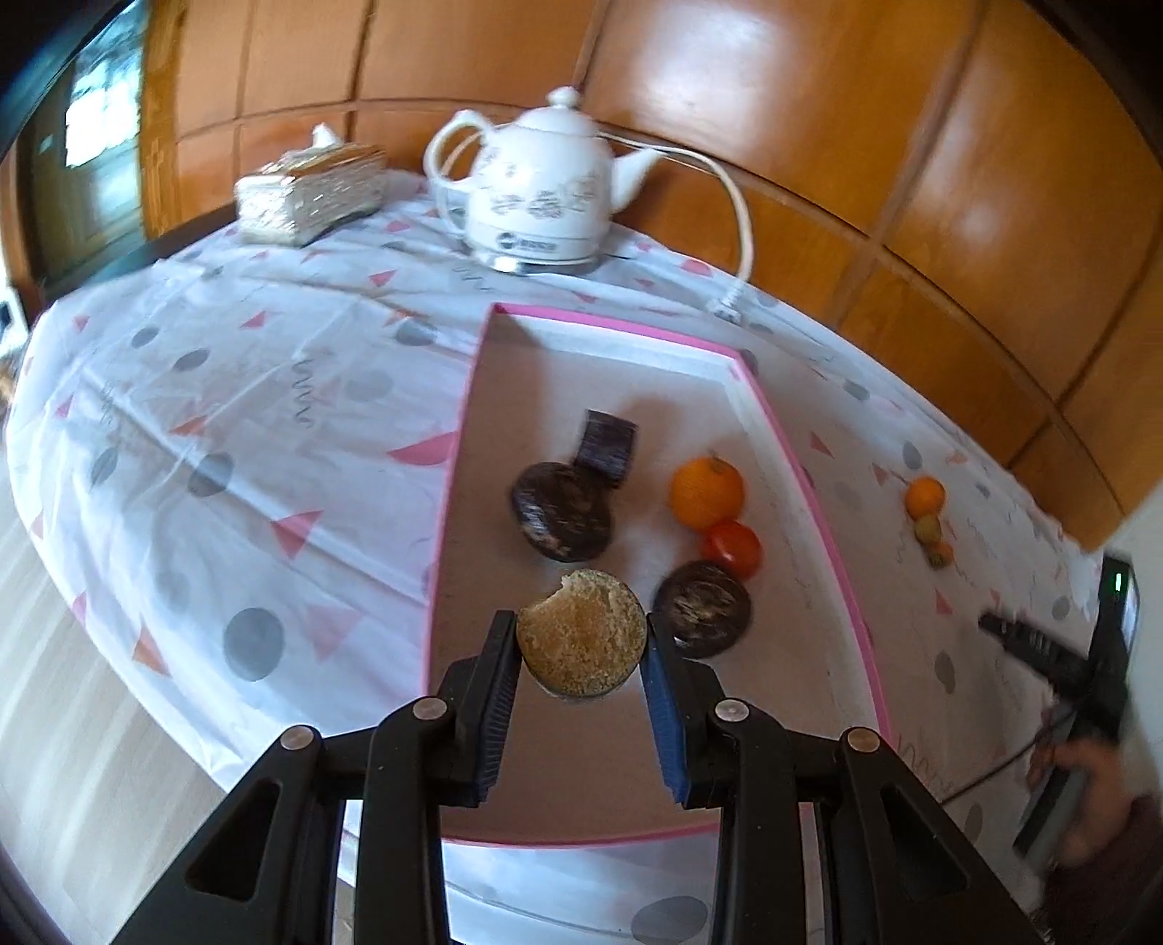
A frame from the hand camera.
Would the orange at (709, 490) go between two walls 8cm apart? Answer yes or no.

yes

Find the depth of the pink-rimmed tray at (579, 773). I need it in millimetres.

138mm.

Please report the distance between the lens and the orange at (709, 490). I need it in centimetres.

Close to 20.0cm.

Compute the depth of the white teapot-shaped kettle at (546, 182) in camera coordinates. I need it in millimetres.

It's roughly 314mm from the lens.

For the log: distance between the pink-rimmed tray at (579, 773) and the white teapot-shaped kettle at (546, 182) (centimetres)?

Roughly 41.7cm.

